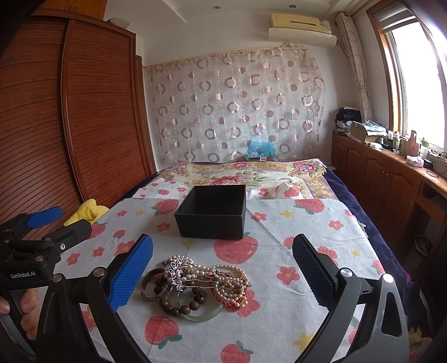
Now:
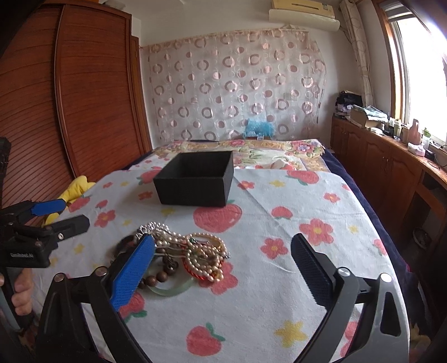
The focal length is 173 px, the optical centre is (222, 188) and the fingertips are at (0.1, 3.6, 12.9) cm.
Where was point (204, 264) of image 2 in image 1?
[230, 292]
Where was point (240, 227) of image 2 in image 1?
[257, 257]
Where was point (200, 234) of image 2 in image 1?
[223, 265]
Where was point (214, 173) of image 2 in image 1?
[231, 210]
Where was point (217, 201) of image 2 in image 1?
[235, 234]
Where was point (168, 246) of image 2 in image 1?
[196, 278]
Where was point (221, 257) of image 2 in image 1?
[244, 286]
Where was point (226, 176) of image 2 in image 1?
[243, 213]
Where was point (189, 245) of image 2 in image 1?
[215, 277]
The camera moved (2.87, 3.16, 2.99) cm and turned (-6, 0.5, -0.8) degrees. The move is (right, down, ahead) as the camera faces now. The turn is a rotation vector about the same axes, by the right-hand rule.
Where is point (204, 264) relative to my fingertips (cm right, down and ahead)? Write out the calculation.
Same point in image 1: (230, 292)
Lens distortion: too large to triangulate
Estimated depth ≈ 18.5 cm
Right of the camera ≈ -2.1 cm
Down from the camera ≈ 8.8 cm
Offset = (right, down, depth) - fingertips = (-2.1, 8.8, 18.5) - (0.1, 3.6, 12.9) = (-2.2, 5.2, 5.6) cm
If I closed now, would that point be between the fingertips? no
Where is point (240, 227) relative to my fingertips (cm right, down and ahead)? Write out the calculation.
Same point in image 1: (257, 257)
Lens distortion: too large to triangulate
Estimated depth ≈ 25.0 cm
Right of the camera ≈ 2.7 cm
Down from the camera ≈ 5.8 cm
Offset = (right, down, depth) - fingertips = (2.7, 5.8, 25.0) - (0.1, 3.6, 12.9) = (2.6, 2.2, 12.1) cm
If I closed now, would that point be between the fingertips? no
